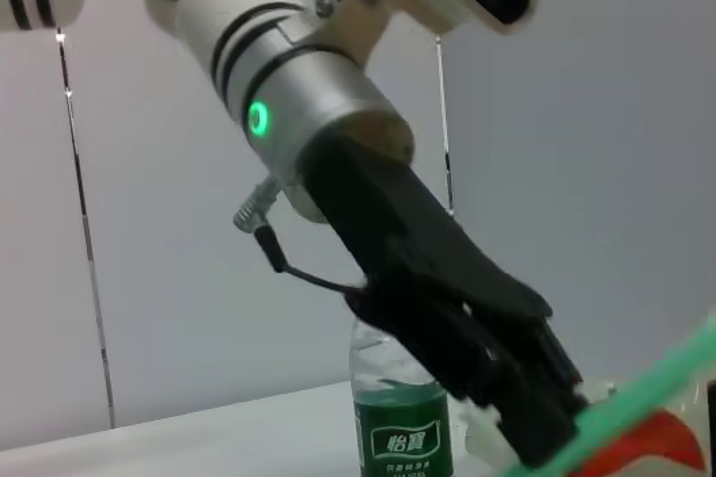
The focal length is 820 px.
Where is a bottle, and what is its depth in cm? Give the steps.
Location: (401, 404)
Edge pixels: (357, 429), (449, 420)
Apparent size = sqrt((449 - 357)^2 + (429 - 420)^2) = 92 px
Physical size ≈ 5.7 cm
Depth = focal length * physical size / apparent size = 820 * 5.7 / 92 = 50.8 cm
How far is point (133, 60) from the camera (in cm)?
83.0
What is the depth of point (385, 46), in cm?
94.6
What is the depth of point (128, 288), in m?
0.849
